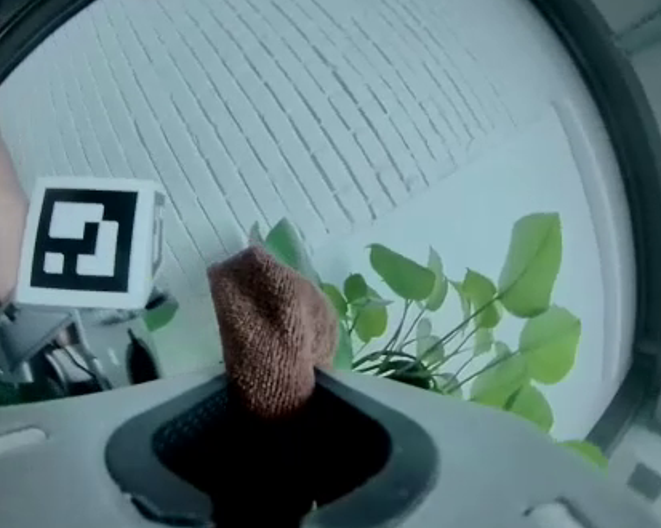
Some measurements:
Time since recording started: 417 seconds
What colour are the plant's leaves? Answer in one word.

Green

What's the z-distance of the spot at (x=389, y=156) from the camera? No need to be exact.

63 cm

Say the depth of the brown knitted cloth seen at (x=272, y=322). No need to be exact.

9 cm

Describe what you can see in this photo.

A bunched-up piece of brown textured fabric stands up from a dark opening in the gripper at the bottom of the view. Behind it are a leafy green plant and a pale wall with a brick-like pattern. On the left is a white cube with a black and white square marker on it.

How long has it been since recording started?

417 seconds

